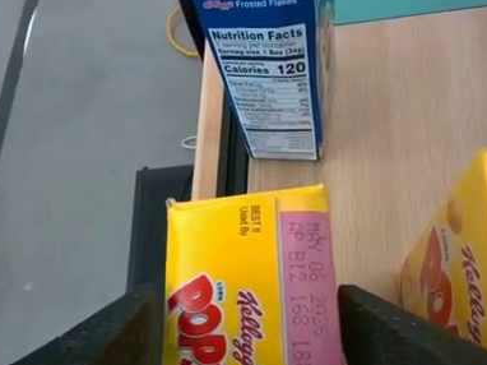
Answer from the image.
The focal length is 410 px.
Need to align with the blue cereal box at (270, 33): what's my horizontal and vertical correction?

That's 0.4 in to the right and 2.8 in up.

If we only count the gripper's forward direction, how far is the blue cereal box at (270, 33) from the fingertips?

2.6 in ahead.

